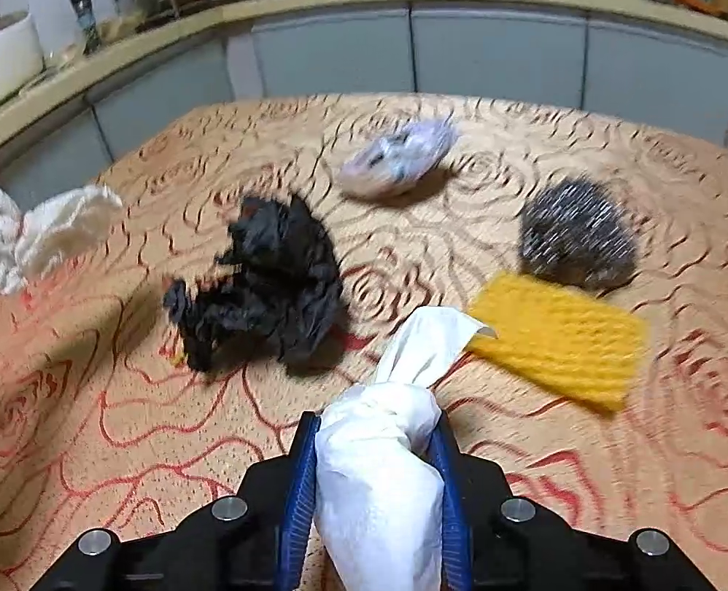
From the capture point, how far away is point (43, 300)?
26.9cm

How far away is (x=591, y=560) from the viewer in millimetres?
63

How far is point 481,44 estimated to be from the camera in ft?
2.625

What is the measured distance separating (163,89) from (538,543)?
93.0cm

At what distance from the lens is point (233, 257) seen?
0.169 metres

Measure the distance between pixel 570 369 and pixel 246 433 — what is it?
13.4cm

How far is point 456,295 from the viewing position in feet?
0.721

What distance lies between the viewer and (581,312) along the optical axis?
0.584 ft

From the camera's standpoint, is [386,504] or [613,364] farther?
[613,364]

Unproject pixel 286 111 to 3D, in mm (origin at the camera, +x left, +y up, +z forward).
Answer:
(85, 203, 460)

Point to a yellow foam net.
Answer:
(564, 345)

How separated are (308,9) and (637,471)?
1001 millimetres

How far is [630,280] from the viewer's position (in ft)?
0.694

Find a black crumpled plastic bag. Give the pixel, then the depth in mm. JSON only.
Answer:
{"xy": [268, 289], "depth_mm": 178}

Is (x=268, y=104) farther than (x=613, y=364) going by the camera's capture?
Yes

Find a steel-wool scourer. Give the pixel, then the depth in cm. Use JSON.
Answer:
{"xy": [579, 235], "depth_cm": 19.2}

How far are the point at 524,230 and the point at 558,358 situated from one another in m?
0.072

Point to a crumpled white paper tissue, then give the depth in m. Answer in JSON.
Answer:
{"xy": [388, 495], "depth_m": 0.090}

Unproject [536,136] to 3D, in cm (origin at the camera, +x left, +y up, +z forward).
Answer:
(-14.8, 14.0, 35.3)

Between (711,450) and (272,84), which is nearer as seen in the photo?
(711,450)

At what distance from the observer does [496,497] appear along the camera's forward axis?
8.1 cm
